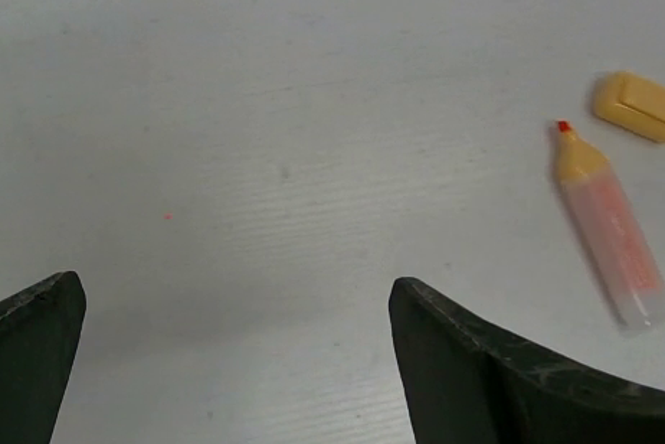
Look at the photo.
The camera's distance to the yellow marker at pixel (631, 103) comes out to 260 millimetres.
Relative to the end effector, the yellow marker at pixel (631, 103) falls on the right.
